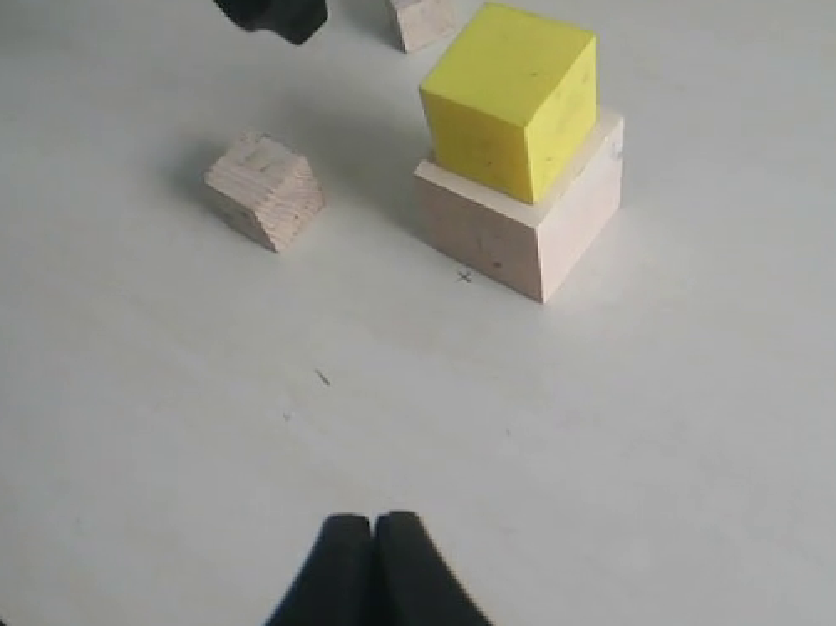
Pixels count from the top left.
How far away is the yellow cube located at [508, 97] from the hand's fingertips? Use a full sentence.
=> From the fingertips, the distance to the yellow cube located at [508, 97] comes to 30.2 centimetres.
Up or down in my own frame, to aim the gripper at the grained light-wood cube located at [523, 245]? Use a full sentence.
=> In gripper coordinates, the vertical direction toward the grained light-wood cube located at [523, 245] is down.
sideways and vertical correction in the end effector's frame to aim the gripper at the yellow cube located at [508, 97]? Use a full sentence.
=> Aligning the claw with the yellow cube located at [508, 97] in the gripper's frame takes 6.8 centimetres right and 4.8 centimetres up.
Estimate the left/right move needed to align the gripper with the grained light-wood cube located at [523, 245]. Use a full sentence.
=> Centering the tool tip on the grained light-wood cube located at [523, 245] calls for a sideways translation of 8.8 centimetres right.
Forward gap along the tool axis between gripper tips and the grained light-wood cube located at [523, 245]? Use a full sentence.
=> Counting only the direction the gripper points, the grained light-wood cube located at [523, 245] is ahead of the jaw tips by 32.7 centimetres.
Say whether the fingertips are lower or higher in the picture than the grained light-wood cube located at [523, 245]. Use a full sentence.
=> In the picture, the fingertips appear lower than the grained light-wood cube located at [523, 245].
